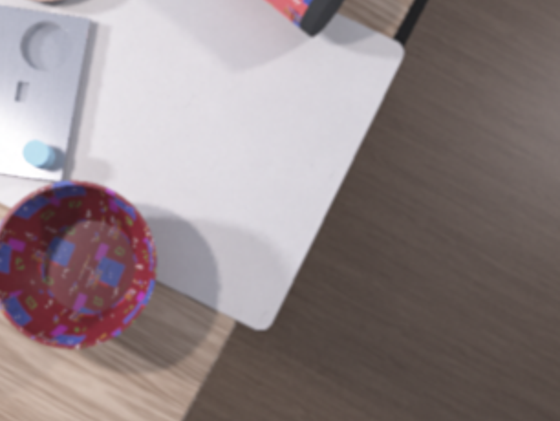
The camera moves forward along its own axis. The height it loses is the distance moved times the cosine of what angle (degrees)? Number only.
7
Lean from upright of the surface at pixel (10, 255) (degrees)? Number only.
23
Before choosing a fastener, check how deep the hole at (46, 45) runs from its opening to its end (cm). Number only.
1
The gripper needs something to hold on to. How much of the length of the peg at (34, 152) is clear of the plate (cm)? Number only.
2
